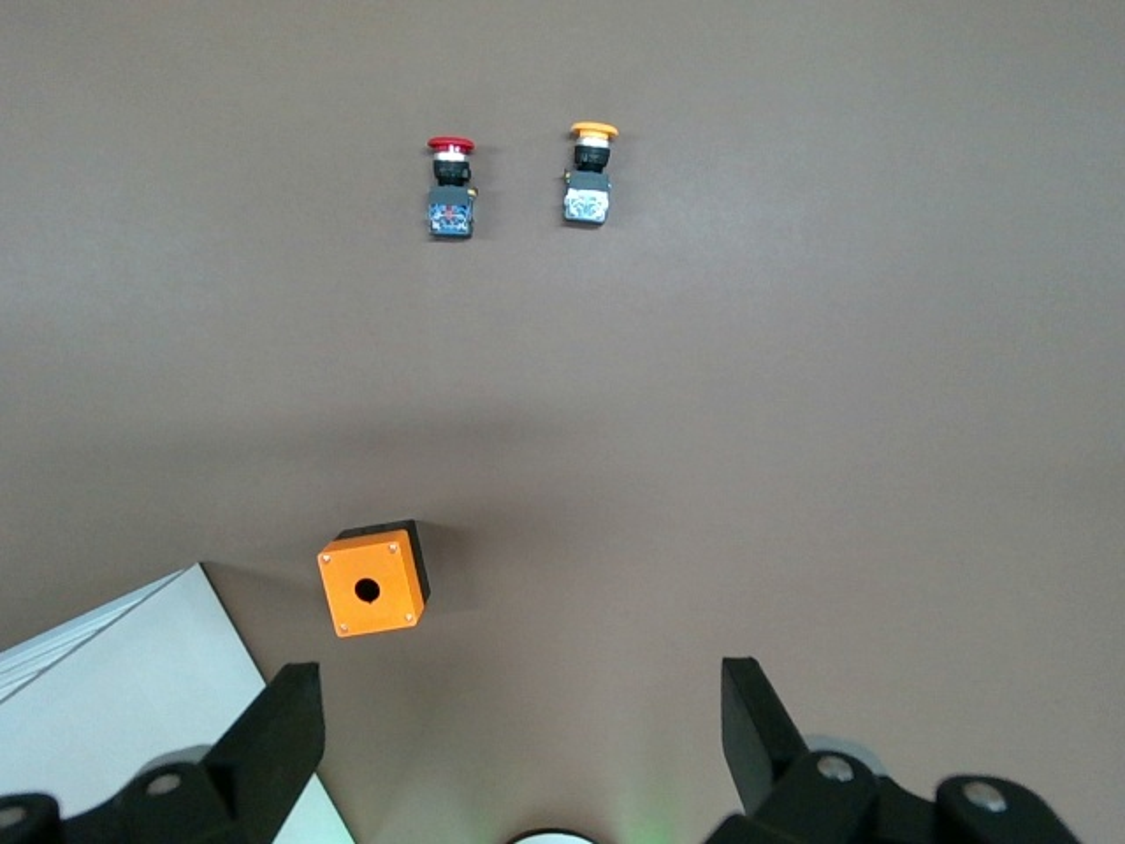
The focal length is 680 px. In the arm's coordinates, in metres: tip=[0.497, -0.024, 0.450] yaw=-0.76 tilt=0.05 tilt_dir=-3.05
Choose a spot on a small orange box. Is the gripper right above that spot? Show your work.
Small orange box: pixel (373, 570)
Going straight down, the gripper lands at: (566, 412)
Offset right in the picture ≈ -0.164 m
Offset up in the picture ≈ -0.125 m
Picture right, in the arm's axes = (cos(yaw), sin(yaw)) = (cos(-0.76), sin(-0.76)) = (0.725, -0.689)
Picture up, in the arm's axes = (-sin(yaw), cos(yaw)) = (0.689, 0.725)
Move = offset right * picture right + offset up * picture up = -0.164 * (0.725, -0.689) + (-0.125) * (0.689, 0.725) = (-0.205, 0.022) m
New position = tip + move = (0.497, -0.024) + (-0.205, 0.022) = (0.292, -0.002) m
Distance to move = sqrt((-0.205)^2 + 0.022^2) = 0.206 m
Lined up (within 0.02 m)? 0.206 >= 0.02, so no
